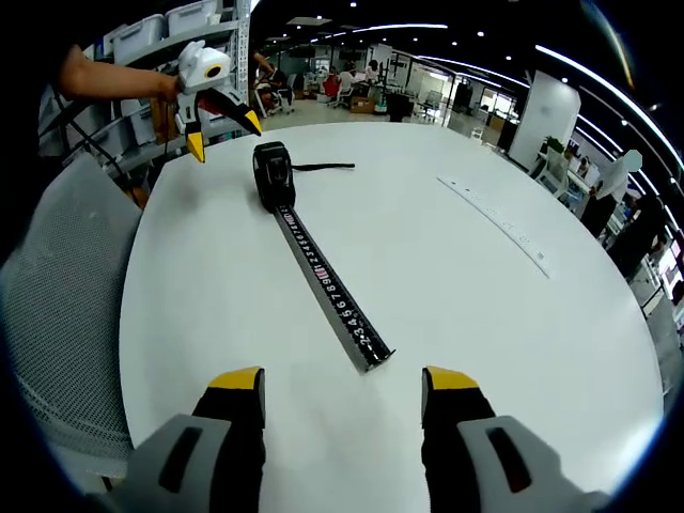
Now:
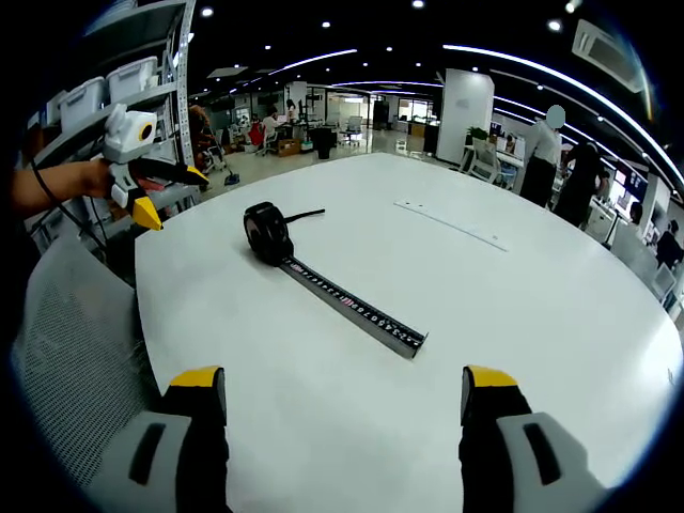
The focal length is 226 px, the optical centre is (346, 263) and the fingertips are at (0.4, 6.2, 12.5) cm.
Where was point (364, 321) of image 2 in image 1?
[328, 305]
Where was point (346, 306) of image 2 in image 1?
[317, 279]
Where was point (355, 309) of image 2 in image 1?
[325, 286]
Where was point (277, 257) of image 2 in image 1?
[272, 202]
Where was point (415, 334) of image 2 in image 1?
[381, 344]
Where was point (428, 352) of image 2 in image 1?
[389, 371]
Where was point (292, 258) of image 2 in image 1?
[290, 207]
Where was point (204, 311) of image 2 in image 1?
[186, 244]
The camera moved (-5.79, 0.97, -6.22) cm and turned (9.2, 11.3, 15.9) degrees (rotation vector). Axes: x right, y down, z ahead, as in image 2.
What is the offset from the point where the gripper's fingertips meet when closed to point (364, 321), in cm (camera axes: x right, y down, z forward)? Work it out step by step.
Same point in image 1: (328, 305)
Lens distortion: small
Without the rotation = (328, 305) rotated by (-9.2, -11.3, -15.9) degrees = (299, 356)
Disparity in x = 299 - 364 = -65 px
Pixels from centre = 299 - 346 = -47 px
Depth = (focal length * move right - pixels from centre * move ahead) / disparity = (226 * (-5.79) - (-47) * (-6.22)) / (-65) = (-1308.54 - 292.34) / (-65) = -1600.88 / (-65) = 24.6 cm
Right of the camera ~ 2.1 cm
Down from the camera ~ 6.5 cm
From the fingertips = (right, down, depth) - fingertips = (2.1, 6.5, 24.6) - (0.4, 6.2, 12.5) = (1.7, 0.3, 12.1) cm
Between the fingers? no
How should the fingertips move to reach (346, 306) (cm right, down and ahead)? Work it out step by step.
Same point in image 1: (317, 279)
Lens distortion: small
Without the rotation = (317, 279) rotated by (-9.2, -11.3, -15.9) degrees = (280, 332)
Disparity in x = 280 - 346 = -66 px
Pixels from centre = 280 - 346 = -66 px
Depth = (focal length * move right - pixels from centre * move ahead) / disparity = (226 * (-5.79) - (-66) * (-6.22)) / (-66) = (-1308.54 - 410.52) / (-66) = -1719.06 / (-66) = 26.0 cm
Right of the camera = (x - centre x) * depth / focal length = (346 - 346) * 26.0 / 226 = 0.0 cm
Down from the camera = (y - centre y) * depth / focal length = (306 - 263) * 26.0 / 226 = 4.9 cm
From the fingertips = (right, down, depth) - fingertips = (0.0, 4.9, 26.0) - (0.4, 6.2, 12.5) = (-0.4, -1.3, 13.5) cm
Between the fingers? no
